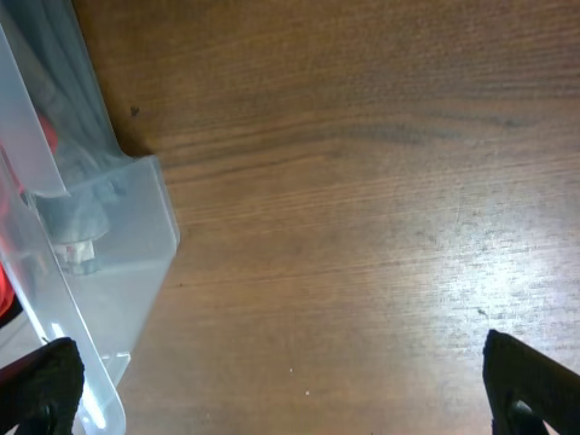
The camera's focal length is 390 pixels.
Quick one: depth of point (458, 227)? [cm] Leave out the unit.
23.8
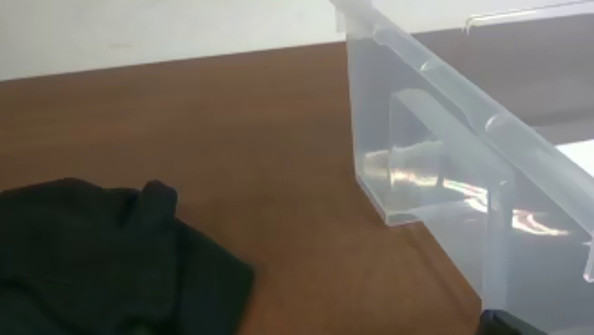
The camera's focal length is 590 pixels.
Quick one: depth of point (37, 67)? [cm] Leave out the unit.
57.5
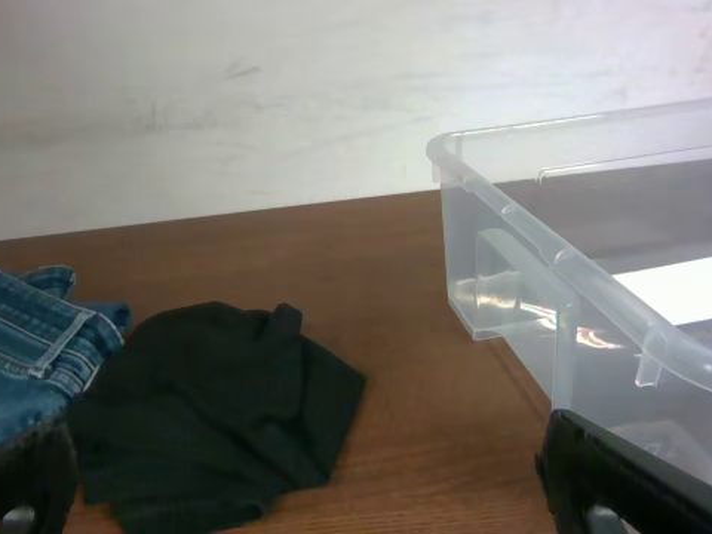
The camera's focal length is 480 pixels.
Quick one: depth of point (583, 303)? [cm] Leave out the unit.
22.4
